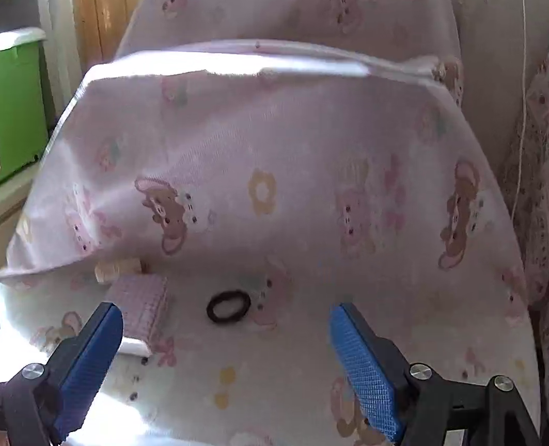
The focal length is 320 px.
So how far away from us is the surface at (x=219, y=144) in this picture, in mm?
I'd estimate 237 millimeters.

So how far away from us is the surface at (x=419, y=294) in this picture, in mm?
I'd estimate 279 millimeters.

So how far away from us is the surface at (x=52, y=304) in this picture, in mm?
I'd estimate 258 millimeters.

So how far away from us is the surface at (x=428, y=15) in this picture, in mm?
I'd estimate 303 millimeters.

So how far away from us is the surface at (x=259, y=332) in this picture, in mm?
I'd estimate 257 millimeters.

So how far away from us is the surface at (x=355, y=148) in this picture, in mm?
I'd estimate 227 millimeters.

